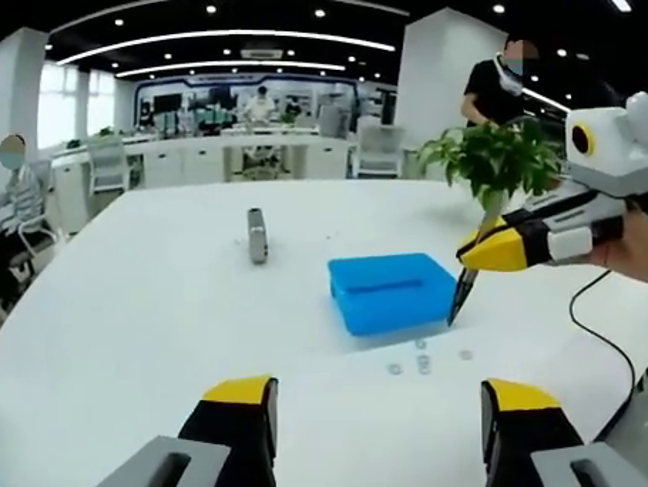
- Report the depth value at pixel (412, 154).
- Roughly 114.8 inches
- Would you say pixel (174, 265) sits under 10 inches away from the camera? (yes/no)
- No
- Report the point-to-point distance between pixel (272, 369) and pixel (160, 423).
- Roughly 5.7 inches
- How far is pixel (430, 96) from me, looking through this camera?
- Roughly 115.3 inches
